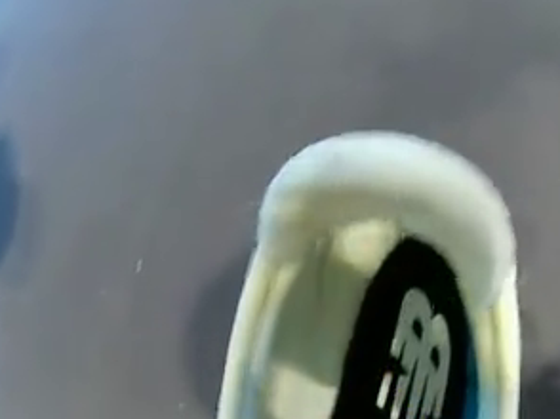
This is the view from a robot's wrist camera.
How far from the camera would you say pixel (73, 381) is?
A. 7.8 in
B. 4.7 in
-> A
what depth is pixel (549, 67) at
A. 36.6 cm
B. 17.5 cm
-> B
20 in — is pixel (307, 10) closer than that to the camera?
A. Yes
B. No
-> A
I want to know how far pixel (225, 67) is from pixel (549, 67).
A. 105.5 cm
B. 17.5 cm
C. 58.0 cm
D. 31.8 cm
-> B
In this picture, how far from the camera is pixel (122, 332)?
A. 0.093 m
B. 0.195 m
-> B
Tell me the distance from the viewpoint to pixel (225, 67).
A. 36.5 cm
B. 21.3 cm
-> B
